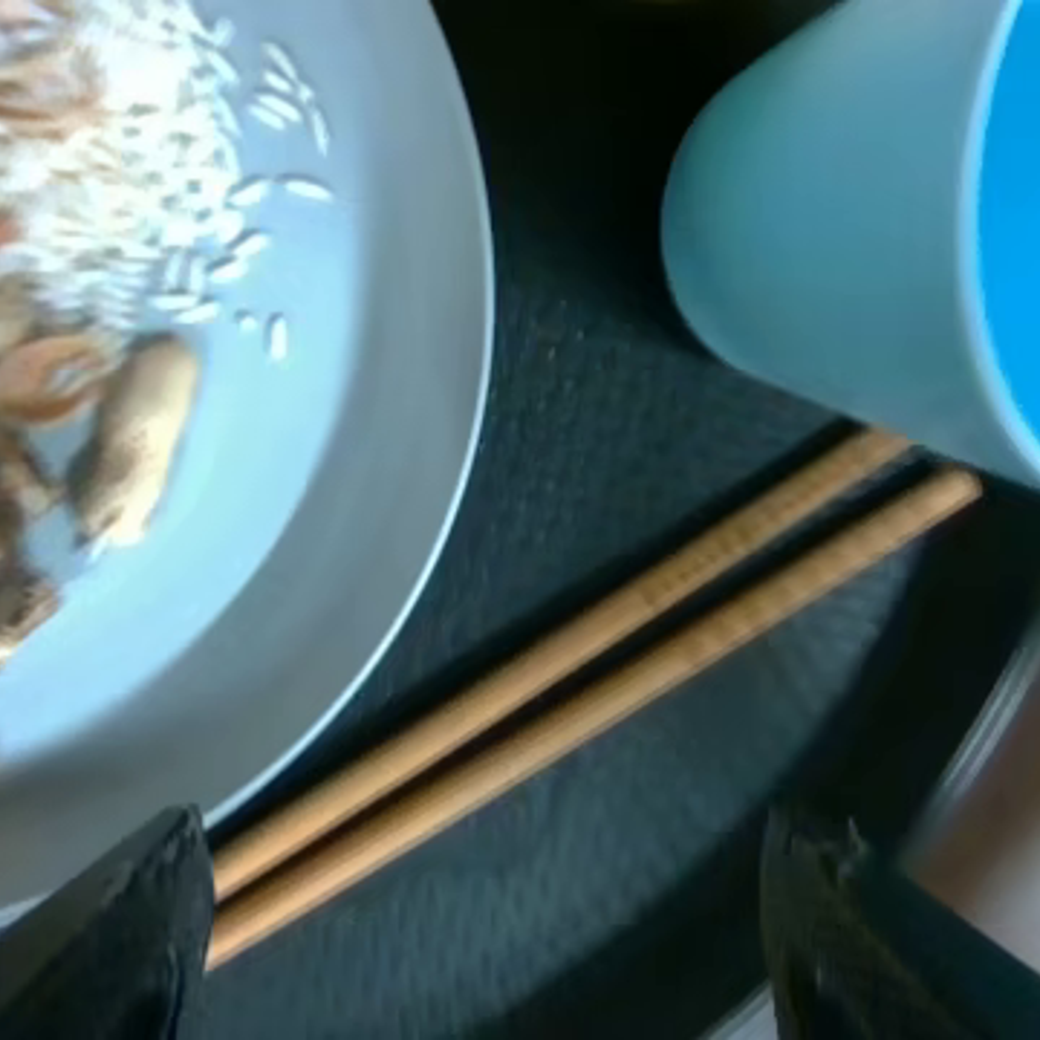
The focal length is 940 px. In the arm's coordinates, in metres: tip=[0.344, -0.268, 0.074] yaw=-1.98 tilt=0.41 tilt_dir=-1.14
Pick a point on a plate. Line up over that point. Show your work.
Plate: pixel (206, 651)
Going straight down, the gripper lands at: (380, 670)
Offset right in the picture ≈ -0.028 m
Offset up in the picture ≈ 0.001 m
Picture right, in the arm's axes = (cos(yaw), sin(yaw)) = (cos(-1.98), sin(-1.98)) = (-0.398, -0.917)
Picture up, in the arm's axes = (-sin(yaw), cos(yaw)) = (0.917, -0.398)
Move = offset right · picture right + offset up · picture up = -0.028 · (-0.398, -0.917) + 0.001 · (0.917, -0.398) = (0.012, 0.025) m
Goal = tip + move = (0.344, -0.268) + (0.012, 0.025) = (0.356, -0.243) m
Distance to move = √(0.012² + 0.025²) = 0.028 m
Lined up to begin with (within 0.02 m)? 0.028 ≥ 0.02, so no
